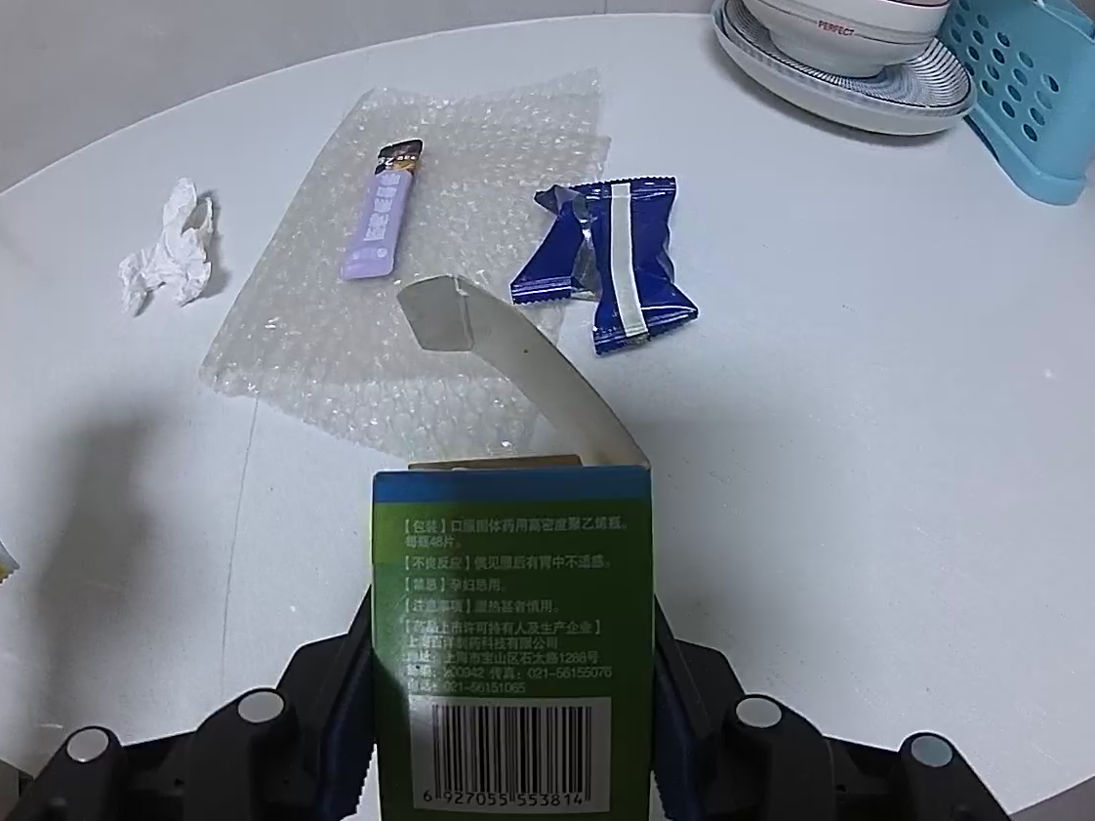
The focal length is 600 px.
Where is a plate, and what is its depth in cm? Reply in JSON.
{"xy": [856, 104], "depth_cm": 26.6}
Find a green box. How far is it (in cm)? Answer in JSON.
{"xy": [509, 580], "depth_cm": 9.3}
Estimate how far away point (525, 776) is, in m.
0.087
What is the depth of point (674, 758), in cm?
7.5
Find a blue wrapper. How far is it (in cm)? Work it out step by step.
Pixel: (624, 219)
Edges: (514, 280), (668, 255)
Apparent size = √((668 - 514)² + (280 - 255)²) = 156 px
Physical size ≈ 6.8 cm
Distance from the camera = focal length · physical size / apparent size = 600 · 6.8 / 156 = 26.2 cm
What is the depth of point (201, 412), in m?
0.280
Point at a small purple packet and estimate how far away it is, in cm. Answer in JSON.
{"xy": [374, 245], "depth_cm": 29.0}
